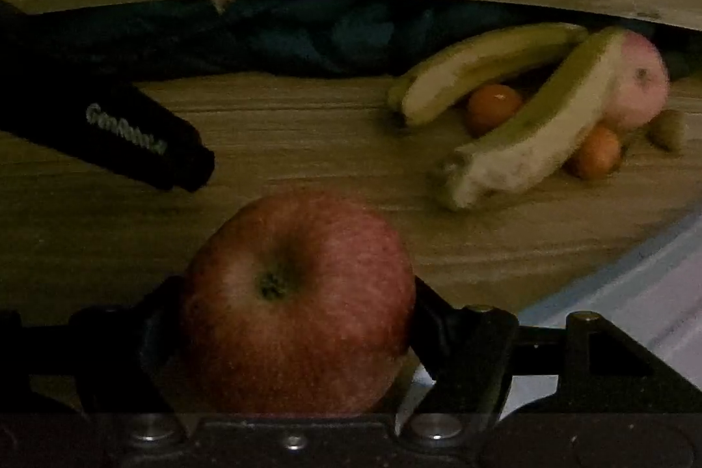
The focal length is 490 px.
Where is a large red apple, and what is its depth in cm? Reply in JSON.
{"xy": [297, 304], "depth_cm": 10.1}
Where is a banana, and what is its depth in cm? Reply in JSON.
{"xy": [533, 145], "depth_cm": 20.2}
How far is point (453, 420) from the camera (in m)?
0.056
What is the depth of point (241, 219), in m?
0.117
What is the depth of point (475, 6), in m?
0.258
